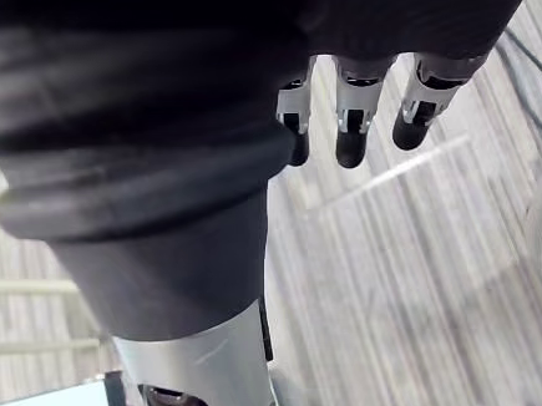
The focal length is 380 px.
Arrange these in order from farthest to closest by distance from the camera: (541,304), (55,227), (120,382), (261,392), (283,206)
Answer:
1. (120,382)
2. (283,206)
3. (541,304)
4. (261,392)
5. (55,227)

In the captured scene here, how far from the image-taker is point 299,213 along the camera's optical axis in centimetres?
75.5

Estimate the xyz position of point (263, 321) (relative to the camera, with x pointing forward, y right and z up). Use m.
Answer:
(0.084, -0.002, -0.027)

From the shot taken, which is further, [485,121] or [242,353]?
[485,121]

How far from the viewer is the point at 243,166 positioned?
0.205 ft

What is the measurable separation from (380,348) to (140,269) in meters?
0.633

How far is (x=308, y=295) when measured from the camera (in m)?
0.714

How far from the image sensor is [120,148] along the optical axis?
2.22 inches

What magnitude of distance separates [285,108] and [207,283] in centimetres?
8.9

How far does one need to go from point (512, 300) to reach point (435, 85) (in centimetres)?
51.0

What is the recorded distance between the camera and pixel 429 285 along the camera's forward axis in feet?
1.906

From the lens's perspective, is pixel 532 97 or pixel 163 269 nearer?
pixel 163 269

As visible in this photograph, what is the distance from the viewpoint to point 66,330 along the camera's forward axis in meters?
1.201

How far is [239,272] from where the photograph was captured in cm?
7.0

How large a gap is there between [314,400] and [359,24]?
0.720m

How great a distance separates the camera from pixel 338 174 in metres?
0.714

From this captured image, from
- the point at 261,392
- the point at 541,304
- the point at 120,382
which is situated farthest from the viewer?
the point at 120,382

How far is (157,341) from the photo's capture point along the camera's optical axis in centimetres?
6.8

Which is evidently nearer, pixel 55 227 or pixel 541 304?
pixel 55 227

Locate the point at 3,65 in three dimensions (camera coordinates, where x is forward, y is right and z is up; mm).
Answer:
(50, -32, 17)

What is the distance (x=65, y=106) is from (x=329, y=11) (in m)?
0.051

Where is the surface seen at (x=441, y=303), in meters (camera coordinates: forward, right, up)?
(0.564, 0.269, -0.157)
